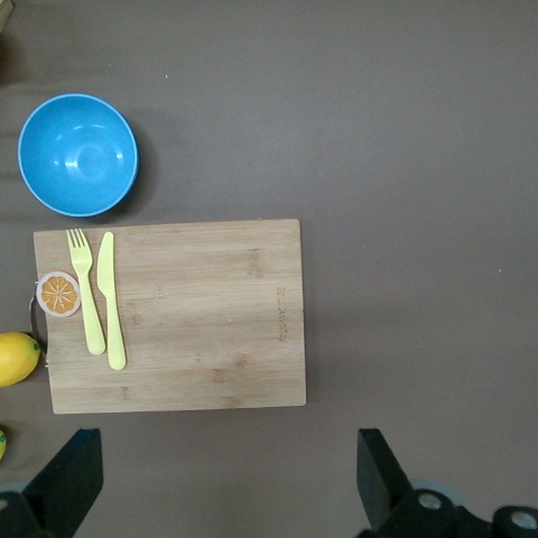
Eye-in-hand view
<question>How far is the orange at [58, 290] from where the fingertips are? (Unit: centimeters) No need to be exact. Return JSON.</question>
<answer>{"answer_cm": 45}</answer>
